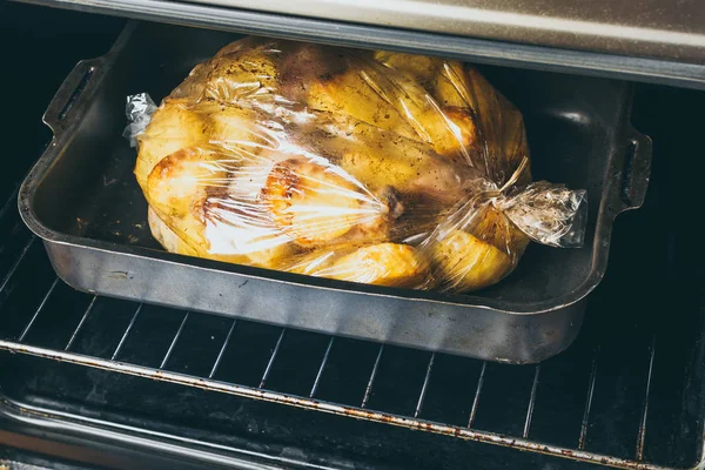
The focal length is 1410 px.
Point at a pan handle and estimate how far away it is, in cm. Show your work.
Position in the image: (635, 170)
Edge pixels: (630, 209), (639, 133)
Size in the image = sqrt((639 - 630)**2 + (209 - 133)**2) = 77 px
Physical size ~ 4.8 cm
Depth = focal length * physical size / size in the image = 1410 * 4.8 / 77 = 87.9 cm
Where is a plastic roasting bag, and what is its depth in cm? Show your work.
Position in the image: (348, 168)
Edge pixels: (126, 133), (584, 203)
Size in the image = sqrt((584 - 126)**2 + (203 - 133)**2) = 463 px
Physical size ~ 29.2 cm
Depth = focal length * physical size / size in the image = 1410 * 29.2 / 463 = 88.9 cm
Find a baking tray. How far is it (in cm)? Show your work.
Position in the image: (475, 323)
Edge pixels: (24, 187), (606, 239)
Size in the image = sqrt((606 - 24)**2 + (239 - 187)**2) = 584 px
Physical size ~ 37.7 cm
Depth = focal length * physical size / size in the image = 1410 * 37.7 / 584 = 91.0 cm
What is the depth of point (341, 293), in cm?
83.8
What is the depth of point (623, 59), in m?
0.734
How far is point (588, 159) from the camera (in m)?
0.980
